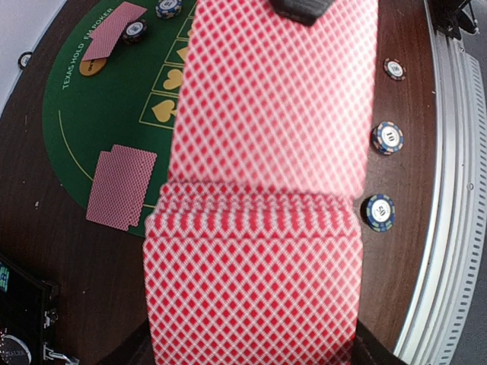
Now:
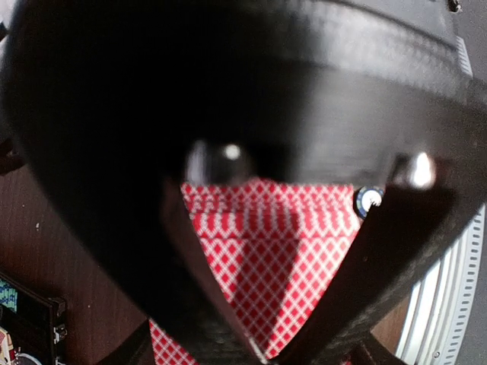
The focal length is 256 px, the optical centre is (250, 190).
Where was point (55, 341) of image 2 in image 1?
[45, 326]
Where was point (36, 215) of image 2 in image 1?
[37, 193]
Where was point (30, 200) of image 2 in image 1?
[31, 177]
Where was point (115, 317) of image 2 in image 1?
[110, 306]
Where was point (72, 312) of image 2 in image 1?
[65, 296]
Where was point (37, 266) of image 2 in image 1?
[32, 246]
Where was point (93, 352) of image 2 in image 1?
[83, 340]
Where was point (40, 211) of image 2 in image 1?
[41, 189]
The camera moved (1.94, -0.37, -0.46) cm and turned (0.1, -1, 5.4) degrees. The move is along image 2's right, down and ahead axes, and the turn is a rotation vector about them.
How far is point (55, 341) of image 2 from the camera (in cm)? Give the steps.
Same point in image 1: (45, 326)
Lens distortion: too large to triangulate
Estimated depth: about 23.3 cm
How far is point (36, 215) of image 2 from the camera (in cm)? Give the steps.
Same point in image 1: (37, 193)
Lens distortion: too large to triangulate
Estimated depth: about 28.5 cm
